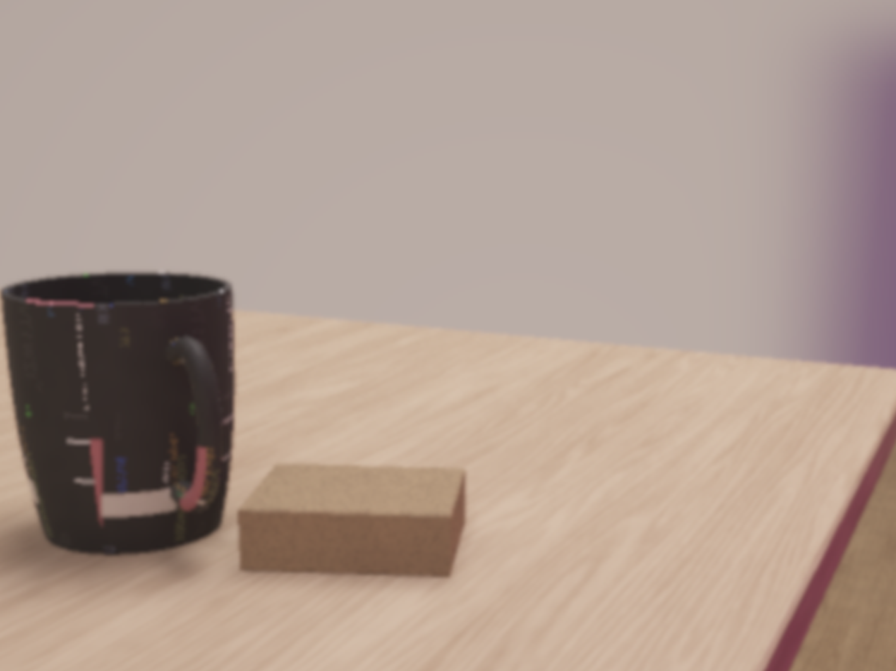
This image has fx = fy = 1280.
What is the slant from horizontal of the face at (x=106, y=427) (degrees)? 87
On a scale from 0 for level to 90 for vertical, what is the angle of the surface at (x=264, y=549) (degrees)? 90
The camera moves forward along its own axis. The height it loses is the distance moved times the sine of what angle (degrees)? 11
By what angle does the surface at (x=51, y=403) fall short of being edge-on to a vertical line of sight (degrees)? 2
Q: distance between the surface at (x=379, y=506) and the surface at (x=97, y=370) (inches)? 4.9
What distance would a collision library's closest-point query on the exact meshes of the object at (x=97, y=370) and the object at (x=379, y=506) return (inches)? 0.4
